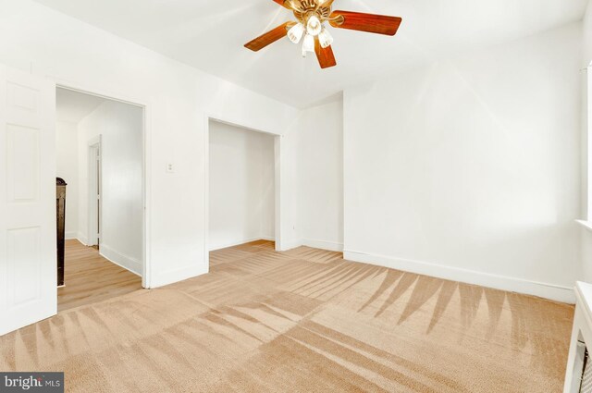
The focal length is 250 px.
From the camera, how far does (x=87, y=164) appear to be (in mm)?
5098

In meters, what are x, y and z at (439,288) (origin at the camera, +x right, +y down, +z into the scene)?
(1.64, 1.05, 2.84)

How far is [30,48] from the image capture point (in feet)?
6.84

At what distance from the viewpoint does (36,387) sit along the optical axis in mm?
1475

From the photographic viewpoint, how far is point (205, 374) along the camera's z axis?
1.54 metres

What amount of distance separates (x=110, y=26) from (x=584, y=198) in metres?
4.78

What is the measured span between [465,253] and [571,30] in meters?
2.50

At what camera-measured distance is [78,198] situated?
5.70 meters

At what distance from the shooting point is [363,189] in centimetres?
387

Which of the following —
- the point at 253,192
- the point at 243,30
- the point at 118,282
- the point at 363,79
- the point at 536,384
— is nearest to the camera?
the point at 536,384

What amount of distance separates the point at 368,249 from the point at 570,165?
2.37 meters

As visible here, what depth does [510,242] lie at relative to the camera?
2.77 m

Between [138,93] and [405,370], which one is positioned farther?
[138,93]

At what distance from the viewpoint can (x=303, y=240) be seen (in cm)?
504

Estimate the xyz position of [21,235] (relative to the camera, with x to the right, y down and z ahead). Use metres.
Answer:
(-2.24, 0.32, 2.04)

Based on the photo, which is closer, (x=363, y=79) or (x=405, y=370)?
(x=405, y=370)

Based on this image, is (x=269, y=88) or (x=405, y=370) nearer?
(x=405, y=370)

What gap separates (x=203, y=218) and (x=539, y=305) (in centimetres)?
382

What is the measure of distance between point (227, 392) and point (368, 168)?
3.22 m

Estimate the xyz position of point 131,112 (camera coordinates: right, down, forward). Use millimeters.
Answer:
(-2343, -1201, 3559)

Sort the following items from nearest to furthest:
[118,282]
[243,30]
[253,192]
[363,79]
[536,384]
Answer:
[536,384] → [243,30] → [118,282] → [363,79] → [253,192]

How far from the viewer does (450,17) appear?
2.31 meters

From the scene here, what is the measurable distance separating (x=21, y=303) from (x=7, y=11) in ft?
7.69
